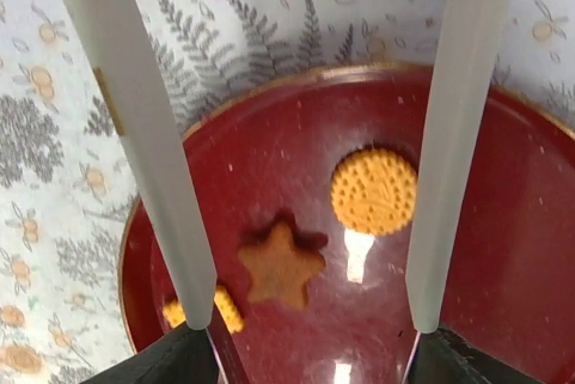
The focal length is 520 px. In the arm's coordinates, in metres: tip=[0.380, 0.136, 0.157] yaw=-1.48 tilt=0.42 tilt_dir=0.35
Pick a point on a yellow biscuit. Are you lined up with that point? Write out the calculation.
Yellow biscuit: at (374, 181)
Going straight down, the gripper lands at: (344, 169)
Offset right in the image: about 0.016 m
Offset up in the image: about -0.005 m
Image right, in the arm's axes = (cos(yaw), sin(yaw)) = (cos(-1.48), sin(-1.48)) = (0.091, -0.996)
Image up, in the arm's axes = (-sin(yaw), cos(yaw)) = (0.996, 0.091)
Move = offset right * image right + offset up * image up = 0.016 * (0.091, -0.996) + (-0.005) * (0.996, 0.091) = (-0.004, -0.016) m
Target = tip + move = (0.380, 0.136) + (-0.004, -0.016) = (0.376, 0.120) m
Length of the move = sqrt((-0.004)^2 + (-0.016)^2) = 0.016 m
Lined up (within 0.02 m)? 0.016 < 0.02, so yes
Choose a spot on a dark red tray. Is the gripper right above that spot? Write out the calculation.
Dark red tray: at (546, 284)
Going straight down, the gripper lands at: (344, 169)
Offset right in the image: about 0.119 m
Offset up in the image: about -0.071 m
Image right, in the arm's axes = (cos(yaw), sin(yaw)) = (cos(-1.48), sin(-1.48)) = (0.091, -0.996)
Image up, in the arm's axes = (-sin(yaw), cos(yaw)) = (0.996, 0.091)
Move = offset right * image right + offset up * image up = 0.119 * (0.091, -0.996) + (-0.071) * (0.996, 0.091) = (-0.060, -0.125) m
Target = tip + move = (0.380, 0.136) + (-0.060, -0.125) = (0.320, 0.011) m
Length of the move = sqrt((-0.060)^2 + (-0.125)^2) = 0.139 m
Lined up (within 0.02 m)? 0.139 >= 0.02, so no
